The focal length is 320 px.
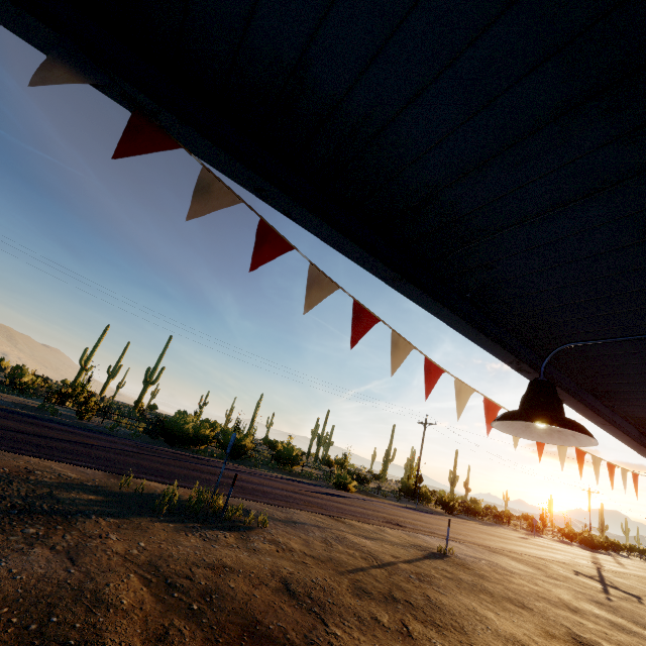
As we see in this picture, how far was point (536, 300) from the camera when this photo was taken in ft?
11.2

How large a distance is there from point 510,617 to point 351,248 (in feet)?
30.0

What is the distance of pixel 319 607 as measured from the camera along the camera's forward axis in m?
4.89

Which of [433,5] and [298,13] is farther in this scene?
[298,13]

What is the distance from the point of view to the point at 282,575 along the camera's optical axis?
5477mm

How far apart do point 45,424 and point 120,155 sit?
1520 cm

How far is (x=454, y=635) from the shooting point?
5.43 meters

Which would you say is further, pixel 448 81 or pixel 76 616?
pixel 76 616

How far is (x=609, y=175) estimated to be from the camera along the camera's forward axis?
81.1 inches

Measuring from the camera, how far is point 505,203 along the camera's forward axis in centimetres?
246

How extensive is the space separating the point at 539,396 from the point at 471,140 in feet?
5.43

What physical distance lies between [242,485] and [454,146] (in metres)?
12.9

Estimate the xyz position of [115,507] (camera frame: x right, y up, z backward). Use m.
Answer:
(-4.02, -3.57, -6.25)

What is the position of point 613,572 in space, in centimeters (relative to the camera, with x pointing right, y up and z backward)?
(1977, -1702, -2200)

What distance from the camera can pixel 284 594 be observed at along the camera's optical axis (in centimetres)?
496

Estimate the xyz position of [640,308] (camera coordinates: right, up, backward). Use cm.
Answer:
(303, 14, -308)

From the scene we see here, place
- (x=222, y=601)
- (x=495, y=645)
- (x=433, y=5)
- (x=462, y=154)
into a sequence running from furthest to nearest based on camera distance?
(x=495, y=645) > (x=222, y=601) > (x=462, y=154) > (x=433, y=5)

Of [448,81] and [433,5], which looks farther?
[448,81]

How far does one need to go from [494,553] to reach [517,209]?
17.8 metres

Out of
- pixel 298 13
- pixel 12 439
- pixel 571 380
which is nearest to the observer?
pixel 298 13

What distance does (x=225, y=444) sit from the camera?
20.2 meters

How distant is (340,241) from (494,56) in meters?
1.61

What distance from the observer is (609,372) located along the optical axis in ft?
14.4
